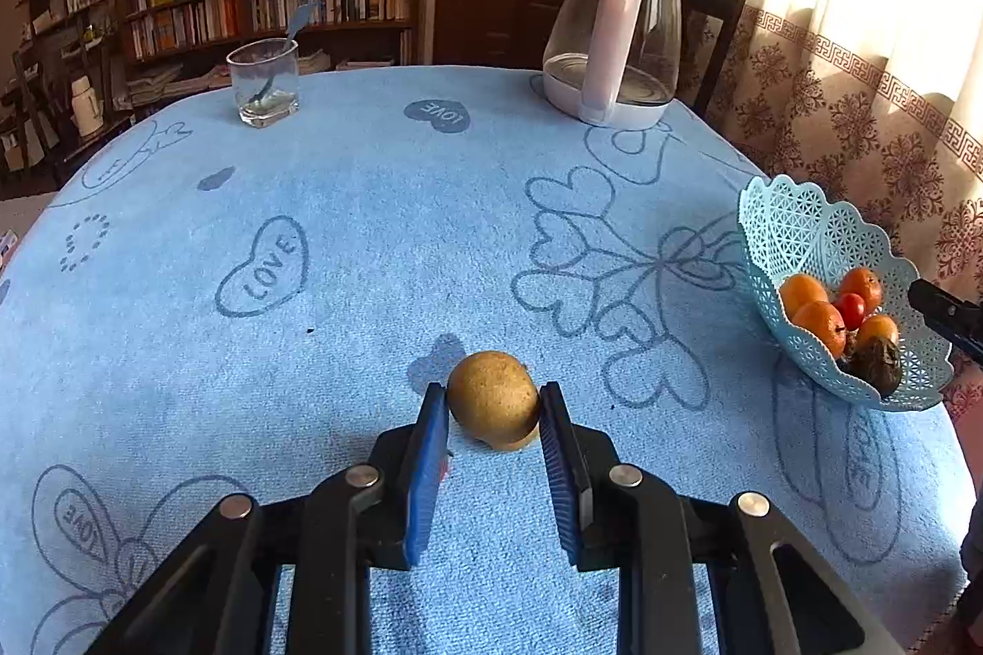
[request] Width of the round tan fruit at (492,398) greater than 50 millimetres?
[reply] no
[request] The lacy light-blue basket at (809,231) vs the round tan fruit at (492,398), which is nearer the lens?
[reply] the round tan fruit
